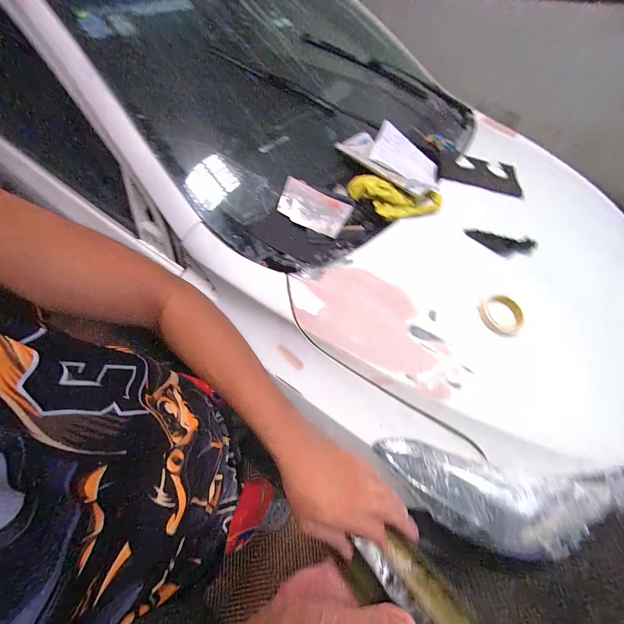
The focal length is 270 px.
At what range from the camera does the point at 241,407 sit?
1.022ft

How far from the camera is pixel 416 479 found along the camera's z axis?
1.713 feet

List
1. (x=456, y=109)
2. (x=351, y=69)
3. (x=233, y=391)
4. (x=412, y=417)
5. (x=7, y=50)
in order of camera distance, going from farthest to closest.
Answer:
1. (x=456, y=109)
2. (x=351, y=69)
3. (x=7, y=50)
4. (x=412, y=417)
5. (x=233, y=391)

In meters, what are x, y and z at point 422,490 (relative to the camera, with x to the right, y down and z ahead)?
(0.220, 0.356, 0.530)

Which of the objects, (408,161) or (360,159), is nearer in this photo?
(360,159)

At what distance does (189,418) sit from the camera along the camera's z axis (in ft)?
1.161

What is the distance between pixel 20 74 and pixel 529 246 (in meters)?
1.288

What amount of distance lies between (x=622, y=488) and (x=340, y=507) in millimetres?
712

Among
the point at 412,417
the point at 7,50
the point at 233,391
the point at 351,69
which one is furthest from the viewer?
the point at 351,69

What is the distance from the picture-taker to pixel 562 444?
532 mm

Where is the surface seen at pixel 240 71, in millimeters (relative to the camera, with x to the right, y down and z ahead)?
(-199, -667, 738)

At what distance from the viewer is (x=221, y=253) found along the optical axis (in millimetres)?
578

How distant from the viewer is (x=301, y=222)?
65.4 centimetres

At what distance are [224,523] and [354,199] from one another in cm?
74.0

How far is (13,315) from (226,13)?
944 mm

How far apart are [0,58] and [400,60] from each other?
1145 millimetres

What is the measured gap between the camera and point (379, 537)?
0.290 meters

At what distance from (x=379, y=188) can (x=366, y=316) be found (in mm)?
355

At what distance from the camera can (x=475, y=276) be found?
2.102ft

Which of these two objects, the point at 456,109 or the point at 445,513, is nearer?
the point at 445,513

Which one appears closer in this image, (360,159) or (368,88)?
(360,159)

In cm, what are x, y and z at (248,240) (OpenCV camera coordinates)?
(-14.8, -16.7, 62.4)

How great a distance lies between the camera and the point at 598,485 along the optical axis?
0.533 metres
